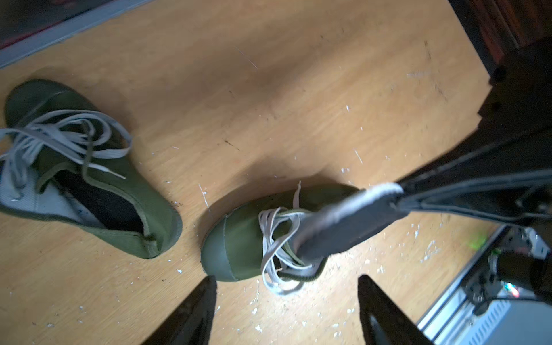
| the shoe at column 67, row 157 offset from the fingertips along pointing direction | 5.0in |
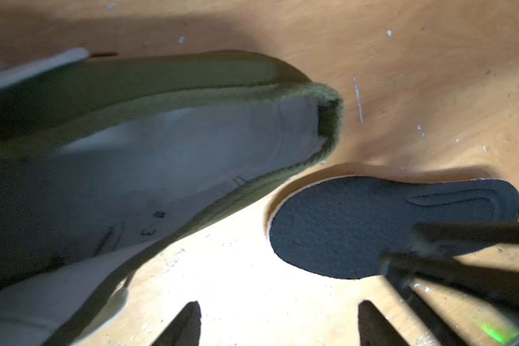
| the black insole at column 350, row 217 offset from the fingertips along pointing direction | 3.5in |
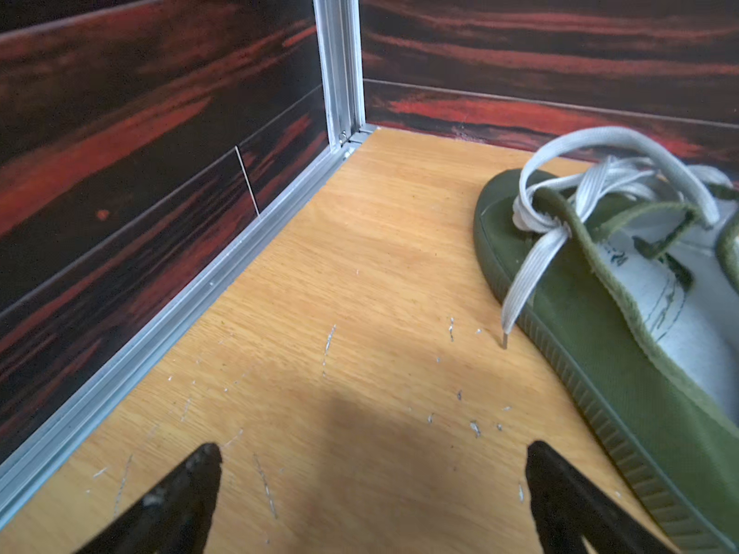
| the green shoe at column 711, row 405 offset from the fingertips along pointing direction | 1.3in |
